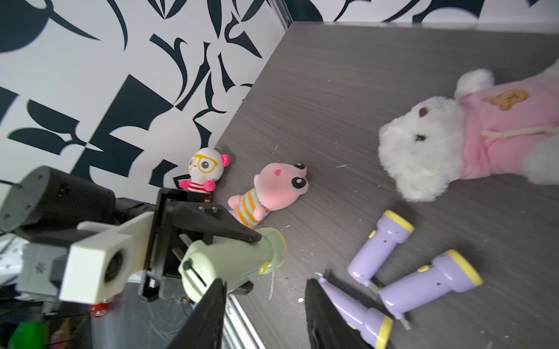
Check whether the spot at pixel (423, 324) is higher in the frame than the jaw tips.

No.

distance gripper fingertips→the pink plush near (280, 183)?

Approximately 307 mm.

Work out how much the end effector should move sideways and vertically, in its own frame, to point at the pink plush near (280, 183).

20 mm to the right and 103 mm down.

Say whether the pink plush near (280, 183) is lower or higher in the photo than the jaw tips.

Higher.

